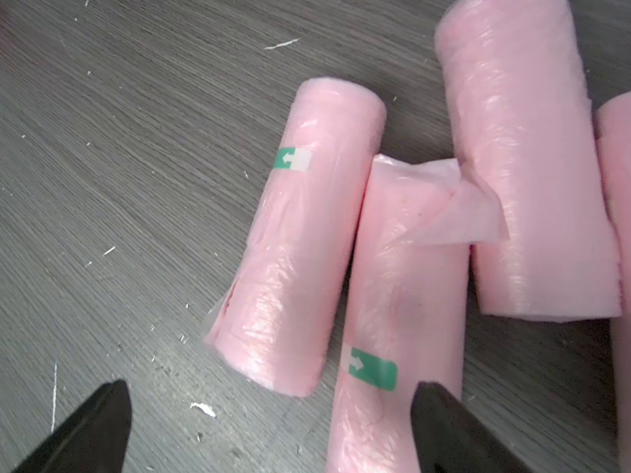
Q: Alignment to the pink roll @ (504, 38), two components please: lateral and vertical.
A: 9.7 centimeters left; 7.3 centimeters up
B: 9.7 centimeters left; 7.3 centimeters down
C: 9.7 centimeters right; 7.3 centimeters down
D: 9.7 centimeters right; 7.3 centimeters up
A: D: 9.7 centimeters right; 7.3 centimeters up
Q: Distance of the green label @ (377, 371) from the lens?
A: 5.6 centimeters
B: 8.9 centimeters
C: 22.3 centimeters
D: 14.1 centimeters
A: D: 14.1 centimeters
Q: Do we move right or left to line up with the green label @ (377, 371)?
A: left
B: right
A: B: right
Q: Quick check: fingertips to the pink roll @ (504, 38), along the approach axis, how far?
A: 5.0 centimeters
B: 7.3 centimeters
C: 10.6 centimeters
A: C: 10.6 centimeters
